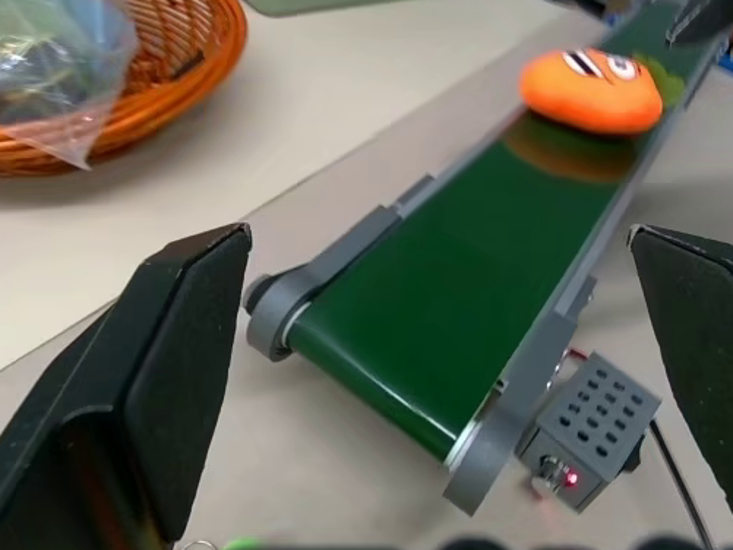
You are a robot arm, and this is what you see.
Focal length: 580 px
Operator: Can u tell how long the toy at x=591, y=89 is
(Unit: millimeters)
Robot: roughly 93 millimeters
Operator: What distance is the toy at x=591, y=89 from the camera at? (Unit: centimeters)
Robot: roughly 36.0 centimeters
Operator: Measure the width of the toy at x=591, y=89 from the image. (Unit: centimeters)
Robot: roughly 5.6 centimeters
